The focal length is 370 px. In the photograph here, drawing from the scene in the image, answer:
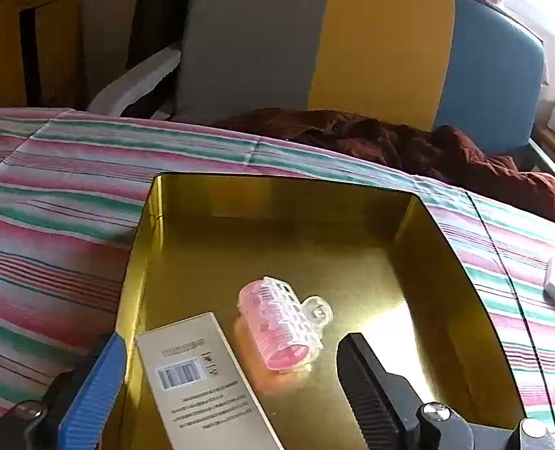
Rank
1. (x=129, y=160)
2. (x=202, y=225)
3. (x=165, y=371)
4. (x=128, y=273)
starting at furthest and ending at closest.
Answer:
(x=129, y=160) > (x=202, y=225) > (x=128, y=273) > (x=165, y=371)

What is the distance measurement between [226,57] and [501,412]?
3.255 feet

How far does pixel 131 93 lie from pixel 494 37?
103.0cm

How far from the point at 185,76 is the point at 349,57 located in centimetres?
46.4

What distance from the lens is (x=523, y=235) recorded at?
490 mm

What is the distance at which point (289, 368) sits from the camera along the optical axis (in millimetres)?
240

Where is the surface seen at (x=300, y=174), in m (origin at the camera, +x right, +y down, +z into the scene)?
(0.030, -0.065, 0.469)

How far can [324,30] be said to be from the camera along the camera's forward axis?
89.0 centimetres

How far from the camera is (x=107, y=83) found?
4.110 feet

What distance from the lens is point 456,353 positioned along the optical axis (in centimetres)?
28.5

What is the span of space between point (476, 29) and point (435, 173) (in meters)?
0.52

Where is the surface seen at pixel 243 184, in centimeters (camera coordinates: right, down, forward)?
(-3.3, -3.9, 35.5)

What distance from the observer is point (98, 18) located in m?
1.10

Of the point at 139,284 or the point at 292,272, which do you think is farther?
the point at 292,272

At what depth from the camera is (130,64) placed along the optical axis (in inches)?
41.01

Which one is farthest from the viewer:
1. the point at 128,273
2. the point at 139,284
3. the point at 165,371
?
the point at 139,284

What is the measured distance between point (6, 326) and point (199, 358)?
17.6 cm

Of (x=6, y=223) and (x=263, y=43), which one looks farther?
(x=263, y=43)

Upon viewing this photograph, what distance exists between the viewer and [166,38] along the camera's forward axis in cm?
98.0

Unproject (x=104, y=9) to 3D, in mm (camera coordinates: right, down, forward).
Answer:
(-612, -821, 1082)

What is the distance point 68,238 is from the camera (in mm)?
312

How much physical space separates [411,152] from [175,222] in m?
0.67

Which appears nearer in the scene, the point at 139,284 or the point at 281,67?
the point at 139,284
